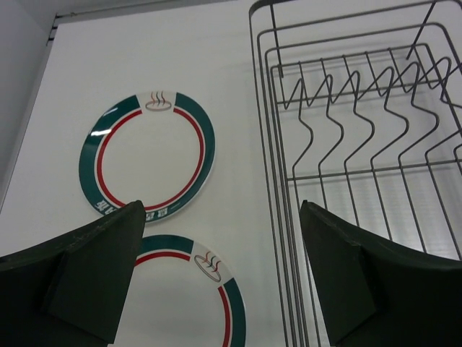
Under 500 mm from my fingertips to the dish rack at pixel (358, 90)? (Y/N) Answer: Y
